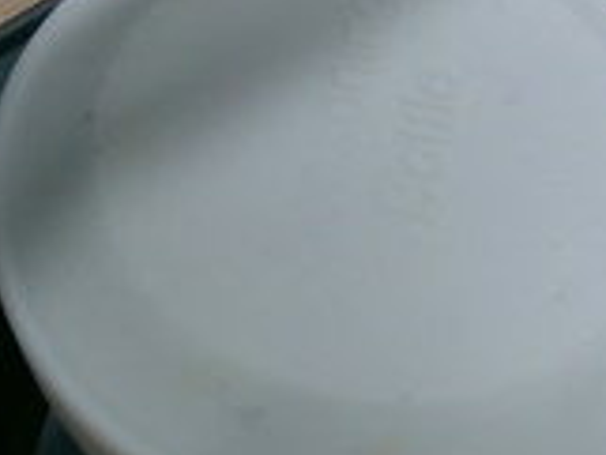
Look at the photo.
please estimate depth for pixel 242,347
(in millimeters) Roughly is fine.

68 millimetres

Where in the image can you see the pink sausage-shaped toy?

I can't spot any pink sausage-shaped toy.

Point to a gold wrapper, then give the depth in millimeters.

I'd need a view that shows the gold wrapper, and this one doesn't.

